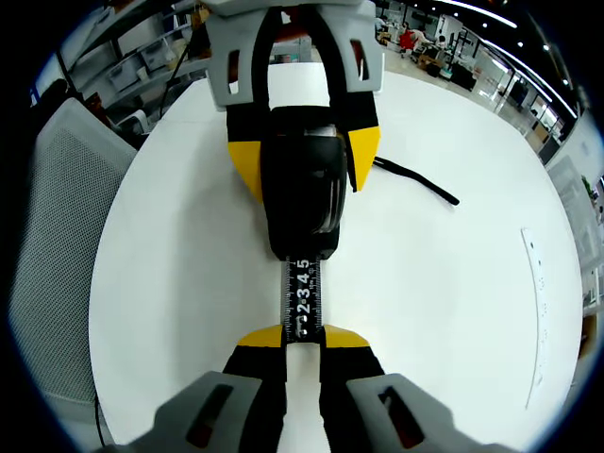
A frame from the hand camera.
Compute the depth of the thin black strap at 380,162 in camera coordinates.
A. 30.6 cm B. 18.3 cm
B
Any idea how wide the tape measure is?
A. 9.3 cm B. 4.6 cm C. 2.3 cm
C
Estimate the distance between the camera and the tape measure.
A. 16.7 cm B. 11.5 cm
B
